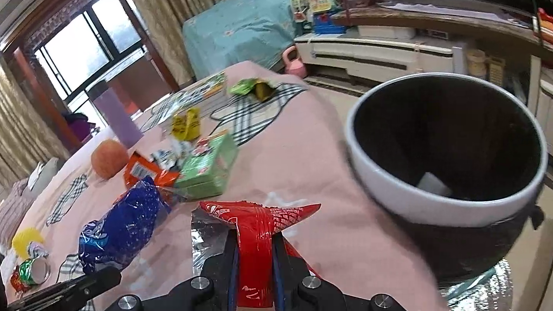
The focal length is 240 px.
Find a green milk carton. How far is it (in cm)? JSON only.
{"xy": [204, 173], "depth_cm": 24.4}
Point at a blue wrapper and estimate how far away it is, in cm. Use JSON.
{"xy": [112, 240], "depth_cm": 17.0}
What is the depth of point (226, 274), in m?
0.08
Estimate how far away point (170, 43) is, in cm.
208.4
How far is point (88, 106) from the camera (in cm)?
321.9
